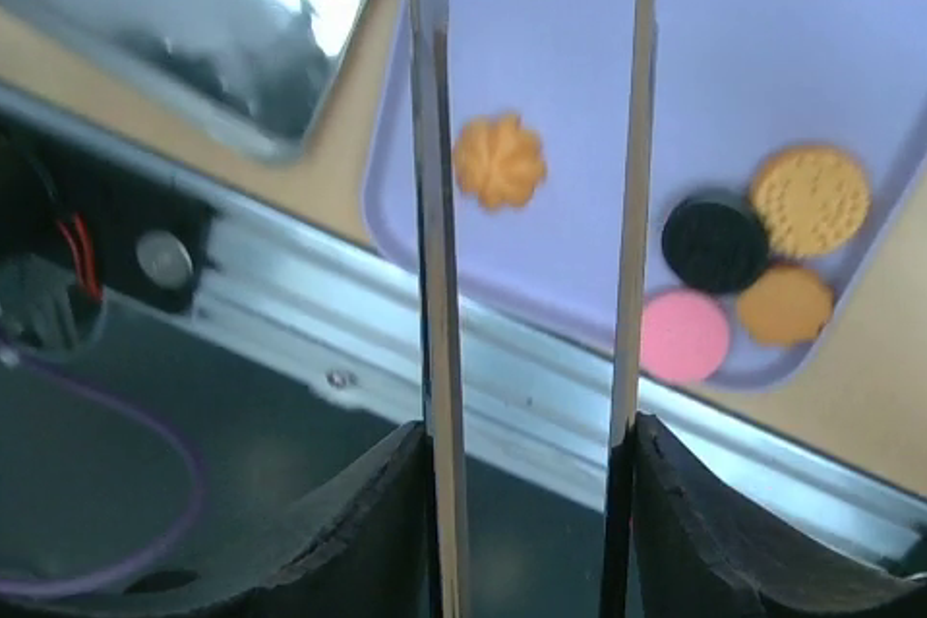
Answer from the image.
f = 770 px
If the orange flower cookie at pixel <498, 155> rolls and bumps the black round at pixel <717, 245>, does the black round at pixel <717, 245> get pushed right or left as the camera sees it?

right

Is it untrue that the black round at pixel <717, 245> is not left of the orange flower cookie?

no

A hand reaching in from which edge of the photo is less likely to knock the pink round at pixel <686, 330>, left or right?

left

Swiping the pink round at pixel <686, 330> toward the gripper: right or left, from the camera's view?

left

